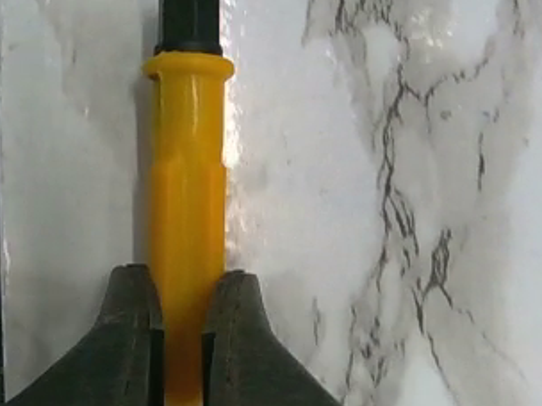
the spot at (x=97, y=191) depth estimate (centimetres) = 15
measured depth of the spot at (x=371, y=207) (centimetres) = 17
the spot at (x=184, y=4) to the spot at (x=134, y=146) dist (centimetres) = 3
viewer distance to the spot at (x=134, y=146) (centimetres) = 15
line length the spot at (x=97, y=191) to the spot at (x=287, y=132) (centimetres) = 5
the spot at (x=478, y=121)/the spot at (x=184, y=4) closer to camera = spot at (x=184, y=4)
Distance (the spot at (x=371, y=207), the spot at (x=492, y=291)) (centimetres) = 4
depth to the spot at (x=492, y=291) (centimetres) = 17
